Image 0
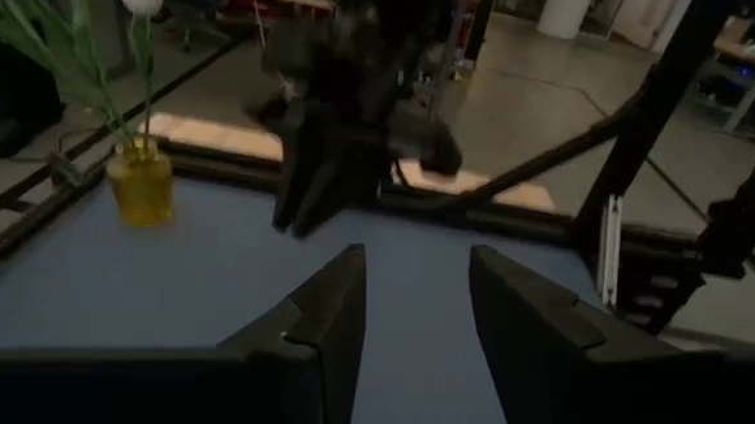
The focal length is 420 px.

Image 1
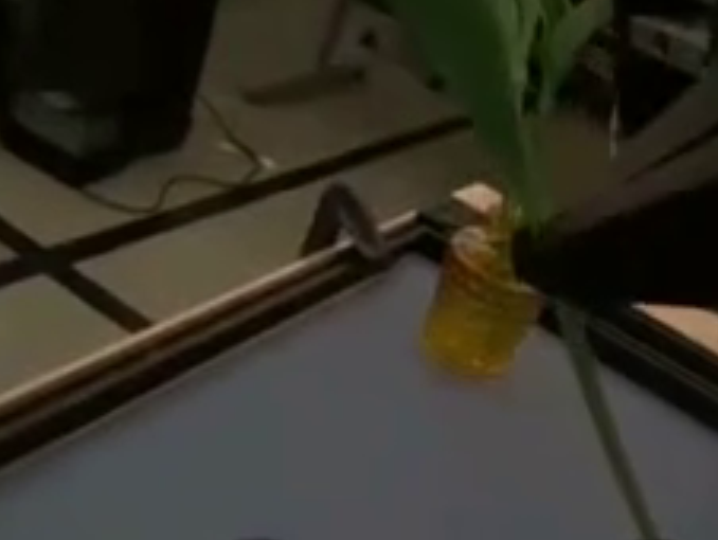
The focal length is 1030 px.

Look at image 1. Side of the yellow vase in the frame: right.
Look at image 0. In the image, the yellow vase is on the left.
